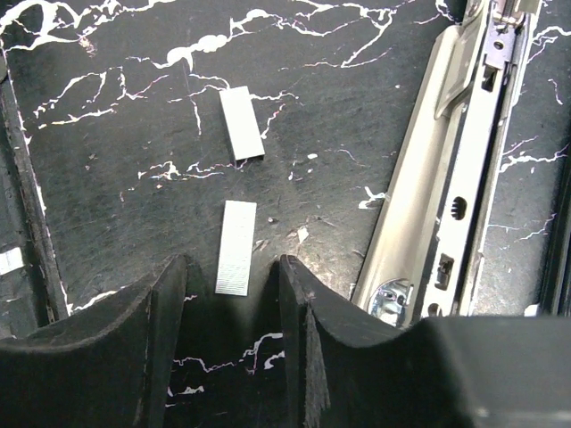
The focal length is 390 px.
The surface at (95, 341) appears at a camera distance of 63 mm.
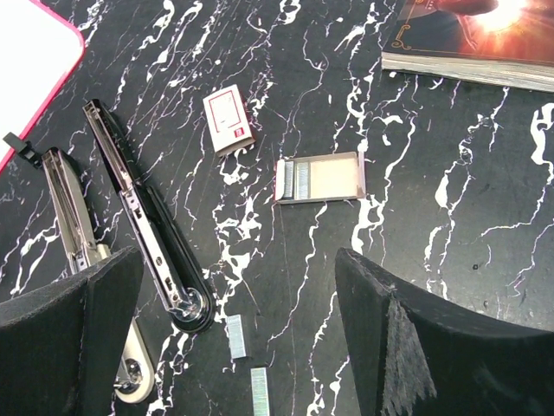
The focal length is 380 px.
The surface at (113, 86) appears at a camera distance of 455 mm.
